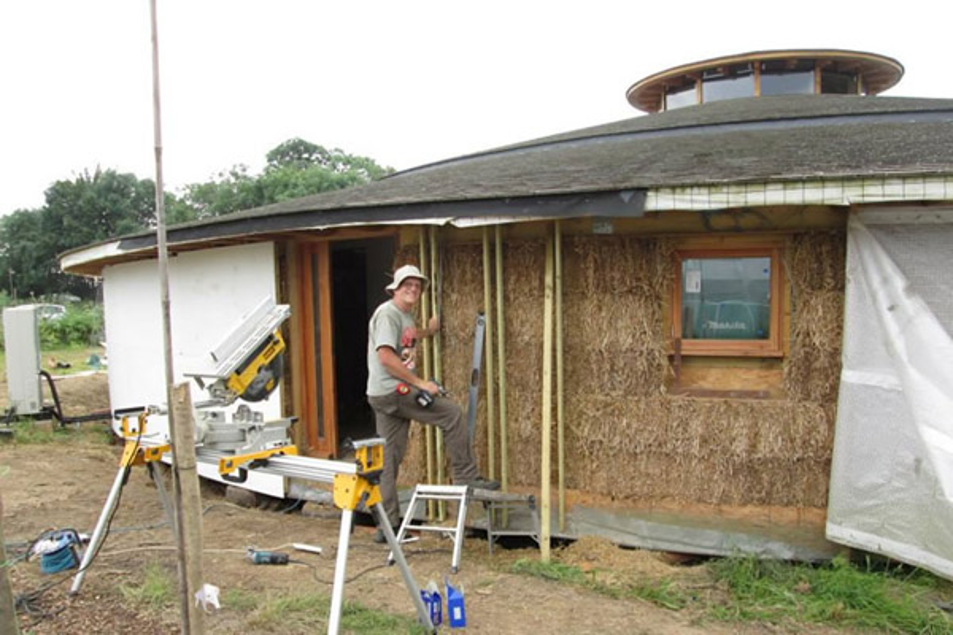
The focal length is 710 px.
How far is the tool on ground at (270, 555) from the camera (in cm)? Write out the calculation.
Endpoints: (247, 556), (290, 559)
Actual span ≈ 30.2 cm
Apparent span = √((290 − 247)² + (559 − 556)²) = 43 px
Depth = focal length × actual span ÷ apparent span = 710 × 30.2 ÷ 43 = 498.7 cm
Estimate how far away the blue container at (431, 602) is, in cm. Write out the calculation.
Endpoints: (427, 585), (442, 624)
Actual span ≈ 22.7 cm
Apparent span = √((442 − 427)² + (624 − 585)²) = 42 px
Depth = focal length × actual span ÷ apparent span = 710 × 22.7 ÷ 42 = 383.7 cm
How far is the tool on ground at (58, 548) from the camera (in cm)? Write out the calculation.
Endpoints: (29, 551), (82, 551)
Actual span ≈ 34.7 cm
Apparent span = 82 − 29 = 53 px
Depth = focal length × actual span ÷ apparent span = 710 × 34.7 ÷ 53 = 464.8 cm
